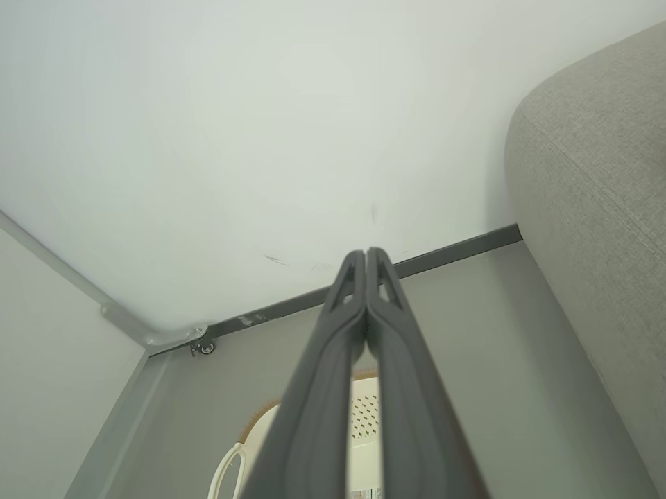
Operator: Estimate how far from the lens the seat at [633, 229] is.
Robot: 23.0 cm
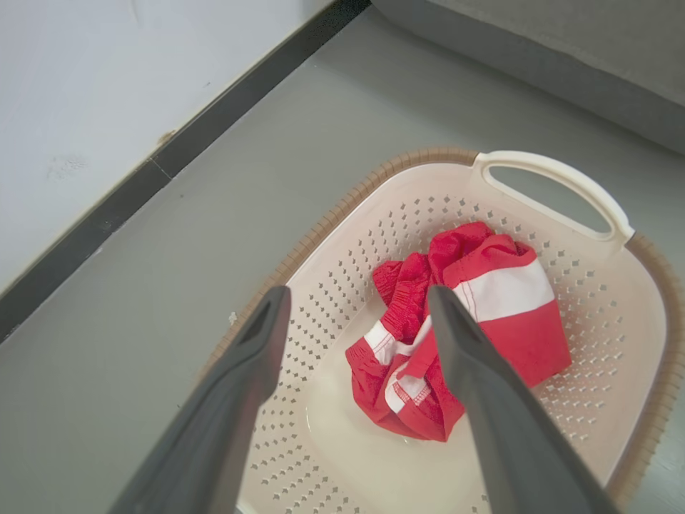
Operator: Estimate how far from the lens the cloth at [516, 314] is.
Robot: 27.5 cm
